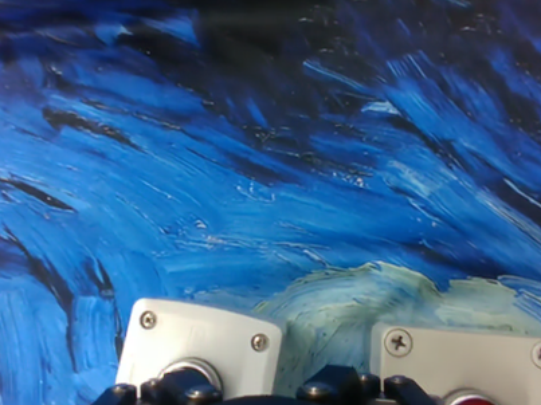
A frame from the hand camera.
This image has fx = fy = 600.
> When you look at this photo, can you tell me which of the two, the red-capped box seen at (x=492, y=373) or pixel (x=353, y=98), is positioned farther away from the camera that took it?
Pixel (x=353, y=98).
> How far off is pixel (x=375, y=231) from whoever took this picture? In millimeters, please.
346 millimeters.
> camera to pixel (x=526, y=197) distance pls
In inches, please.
13.5 inches.
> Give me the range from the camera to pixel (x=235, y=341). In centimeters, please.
27.0 centimeters.
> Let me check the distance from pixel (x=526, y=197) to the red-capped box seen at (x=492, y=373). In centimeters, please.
12.9 centimeters.
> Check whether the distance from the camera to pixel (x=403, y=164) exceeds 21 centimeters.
Yes.
